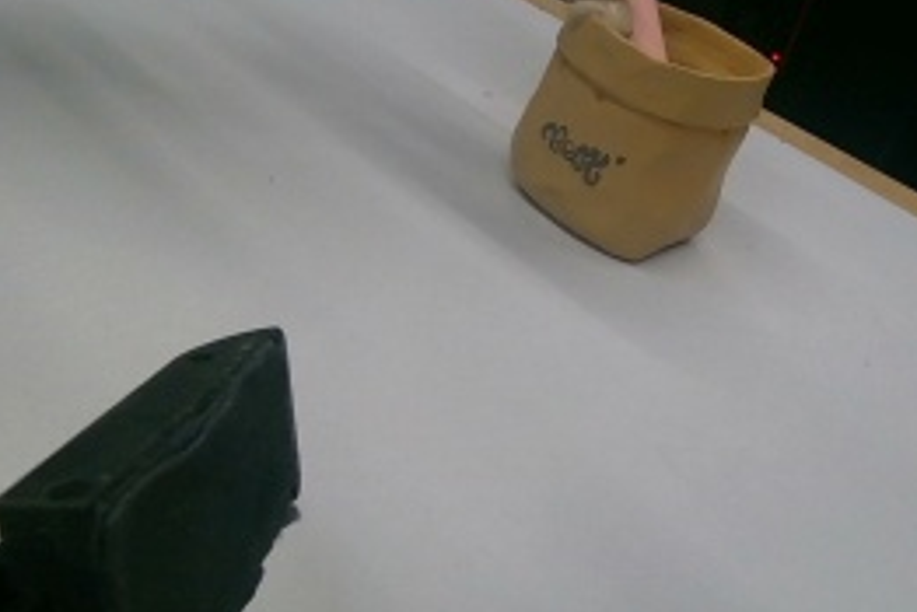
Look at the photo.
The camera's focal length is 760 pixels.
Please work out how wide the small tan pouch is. Approx. 75 mm.
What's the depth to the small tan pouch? Approx. 262 mm.
